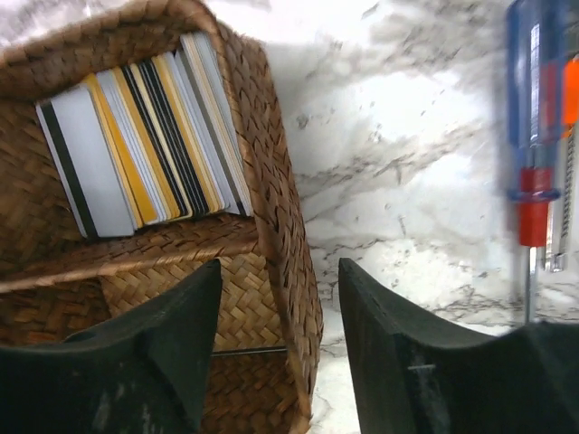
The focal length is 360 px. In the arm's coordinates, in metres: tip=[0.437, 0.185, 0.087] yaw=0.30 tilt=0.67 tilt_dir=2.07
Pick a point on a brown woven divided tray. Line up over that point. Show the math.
Brown woven divided tray: pixel (71, 294)
Where the gripper would land: (278, 266)
Error right in the image ≈ -0.141 m
Error up in the image ≈ -0.038 m
Image right, in the arm's axes = (cos(yaw), sin(yaw)) = (cos(0.30), sin(0.30)) = (0.955, 0.296)
Image up, in the arm's axes = (-sin(yaw), cos(yaw)) = (-0.296, 0.955)
Move = error right · image right + error up · image up = -0.141 · (0.955, 0.296) + (-0.038) · (-0.296, 0.955) = (-0.123, -0.078) m
Target = tip + move = (0.437, 0.185) + (-0.123, -0.078) = (0.314, 0.107) m
Distance to move = √((-0.123)² + (-0.078)²) = 0.146 m
Already lined up (within 0.02 m)? 0.146 ≥ 0.02, so no
